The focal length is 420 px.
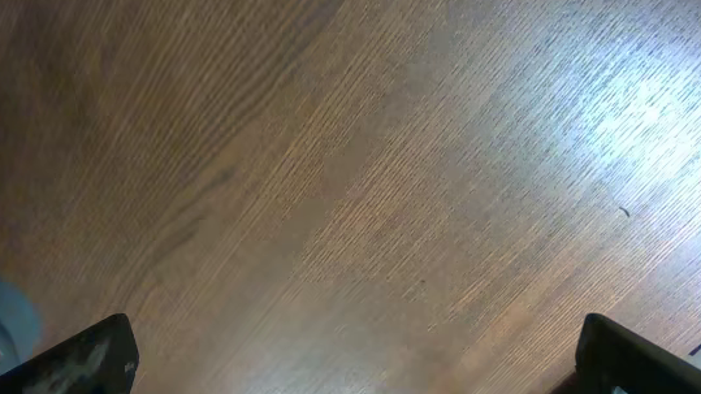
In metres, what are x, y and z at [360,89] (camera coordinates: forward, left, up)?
(0.241, -0.006, 0.062)

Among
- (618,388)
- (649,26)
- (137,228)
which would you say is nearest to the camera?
(618,388)

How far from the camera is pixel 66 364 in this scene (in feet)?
0.236

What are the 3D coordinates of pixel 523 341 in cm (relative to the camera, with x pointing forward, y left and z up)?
(32.4, -13.3, -11.1)

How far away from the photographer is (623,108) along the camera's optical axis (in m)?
0.250

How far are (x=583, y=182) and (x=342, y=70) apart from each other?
171 mm

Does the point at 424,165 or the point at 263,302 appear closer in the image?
the point at 424,165

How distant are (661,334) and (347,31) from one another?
332 mm

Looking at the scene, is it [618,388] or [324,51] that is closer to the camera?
[618,388]

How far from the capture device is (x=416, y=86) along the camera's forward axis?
0.241 m

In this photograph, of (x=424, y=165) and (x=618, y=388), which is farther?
(x=424, y=165)

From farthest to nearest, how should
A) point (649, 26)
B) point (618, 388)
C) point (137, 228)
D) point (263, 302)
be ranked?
point (263, 302) > point (137, 228) > point (649, 26) > point (618, 388)

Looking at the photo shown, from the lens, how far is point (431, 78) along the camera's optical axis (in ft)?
0.787

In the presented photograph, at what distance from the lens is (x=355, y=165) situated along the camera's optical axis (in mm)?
261

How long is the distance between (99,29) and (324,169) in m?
0.144

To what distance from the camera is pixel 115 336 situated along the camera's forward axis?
82mm

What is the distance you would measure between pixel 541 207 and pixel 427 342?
0.431 ft

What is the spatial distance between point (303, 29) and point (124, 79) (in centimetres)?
10.5

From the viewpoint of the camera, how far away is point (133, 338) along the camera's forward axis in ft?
0.289

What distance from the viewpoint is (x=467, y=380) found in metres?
0.339

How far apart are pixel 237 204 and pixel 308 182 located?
0.157ft

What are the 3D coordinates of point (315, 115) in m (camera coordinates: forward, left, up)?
(0.247, 0.020, 0.048)

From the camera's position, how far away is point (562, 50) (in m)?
0.235
